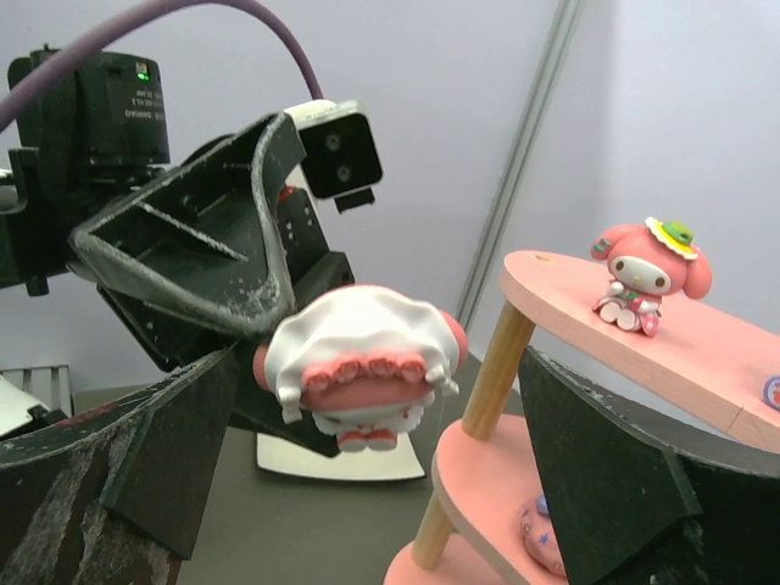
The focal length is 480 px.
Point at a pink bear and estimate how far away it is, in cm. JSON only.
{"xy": [653, 258], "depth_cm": 24.1}
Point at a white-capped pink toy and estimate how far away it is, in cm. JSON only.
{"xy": [363, 358], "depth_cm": 11.6}
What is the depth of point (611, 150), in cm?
78.7
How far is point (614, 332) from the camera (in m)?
0.25
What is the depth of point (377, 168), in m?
0.26
